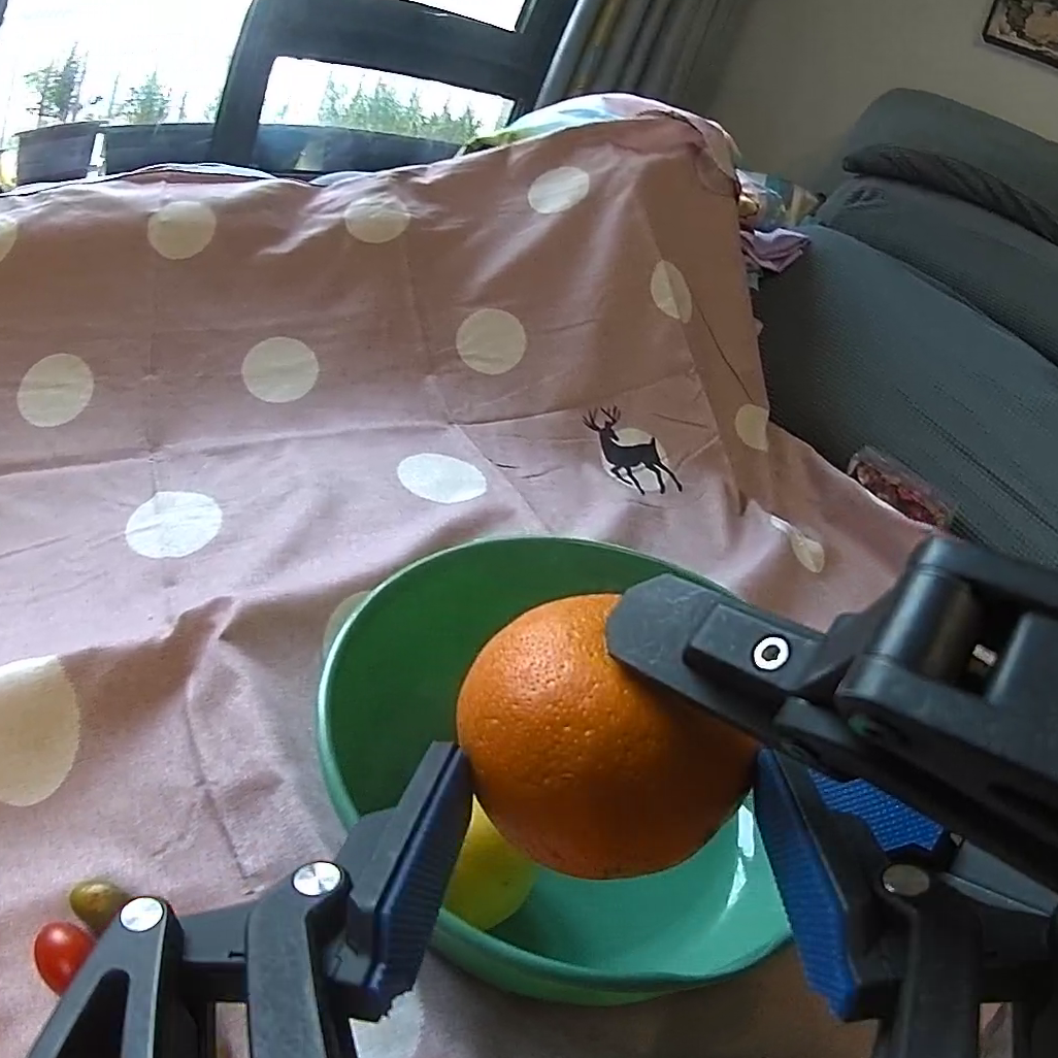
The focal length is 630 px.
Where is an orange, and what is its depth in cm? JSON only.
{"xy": [596, 771], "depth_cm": 9.9}
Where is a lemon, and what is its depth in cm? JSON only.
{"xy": [493, 879], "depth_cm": 18.4}
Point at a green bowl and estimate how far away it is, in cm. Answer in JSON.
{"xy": [624, 939], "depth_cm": 22.3}
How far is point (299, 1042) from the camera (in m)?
0.05
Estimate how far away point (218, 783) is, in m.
0.20
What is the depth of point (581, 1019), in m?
0.18
